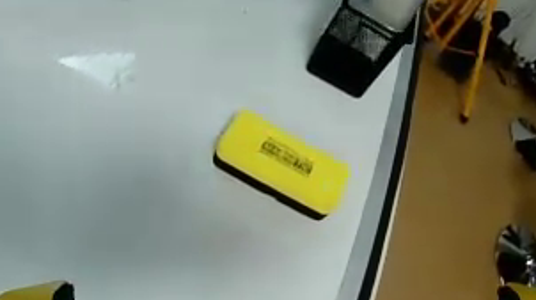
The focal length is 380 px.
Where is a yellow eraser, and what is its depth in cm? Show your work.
Position in the image: (267, 157)
Edges: (225, 133), (339, 198)
Size in the image = √((339 − 225)² + (198 − 133)²) = 131 px
Physical size ≈ 10.9 cm
Distance = focal length × physical size ÷ size in the image = 380 × 10.9 ÷ 131 = 31.6 cm
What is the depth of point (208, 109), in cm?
34.3
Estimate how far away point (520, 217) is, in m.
1.513
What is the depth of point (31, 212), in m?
0.236
